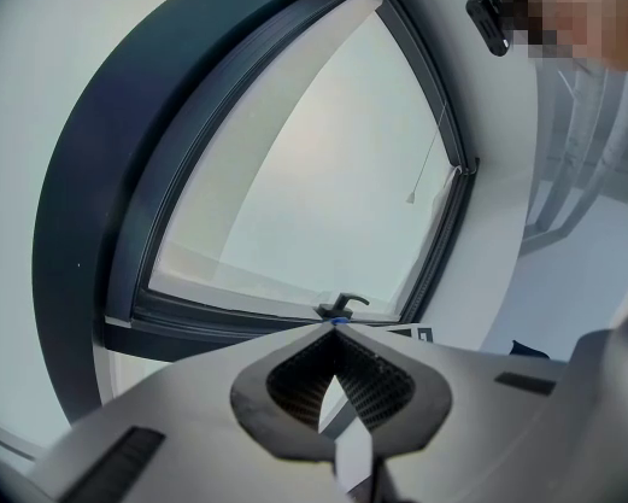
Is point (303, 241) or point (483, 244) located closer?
point (303, 241)

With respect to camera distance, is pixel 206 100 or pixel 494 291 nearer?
pixel 206 100

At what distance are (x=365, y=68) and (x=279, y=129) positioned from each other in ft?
0.881

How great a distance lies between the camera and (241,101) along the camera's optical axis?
20.6 cm

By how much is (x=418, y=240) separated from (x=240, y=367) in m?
0.722

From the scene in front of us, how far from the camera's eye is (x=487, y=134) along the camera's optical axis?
1.503ft

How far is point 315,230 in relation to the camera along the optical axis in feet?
1.186

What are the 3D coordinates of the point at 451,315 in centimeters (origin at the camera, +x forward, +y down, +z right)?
(58.3, 26.3, 52.3)

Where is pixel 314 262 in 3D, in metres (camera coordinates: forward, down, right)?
(0.389, 0.023, 0.000)

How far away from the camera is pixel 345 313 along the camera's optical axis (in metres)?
0.447

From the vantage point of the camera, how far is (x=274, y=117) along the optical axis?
240 mm

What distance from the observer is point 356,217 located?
16.18 inches

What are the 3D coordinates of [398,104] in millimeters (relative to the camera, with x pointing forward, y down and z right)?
(356, -385, 216)

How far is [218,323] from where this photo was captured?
0.808ft

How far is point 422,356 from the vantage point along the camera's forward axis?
0.066m

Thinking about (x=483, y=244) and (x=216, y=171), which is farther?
(x=483, y=244)

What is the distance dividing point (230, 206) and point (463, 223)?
0.850m

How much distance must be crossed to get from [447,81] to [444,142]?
24.7 centimetres

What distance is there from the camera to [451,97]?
1.157 feet

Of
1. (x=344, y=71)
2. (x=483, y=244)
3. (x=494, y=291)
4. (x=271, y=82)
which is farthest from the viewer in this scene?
(x=483, y=244)

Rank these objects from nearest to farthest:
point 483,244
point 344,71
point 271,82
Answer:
1. point 271,82
2. point 344,71
3. point 483,244

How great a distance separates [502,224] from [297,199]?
0.802 m

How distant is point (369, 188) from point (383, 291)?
371mm
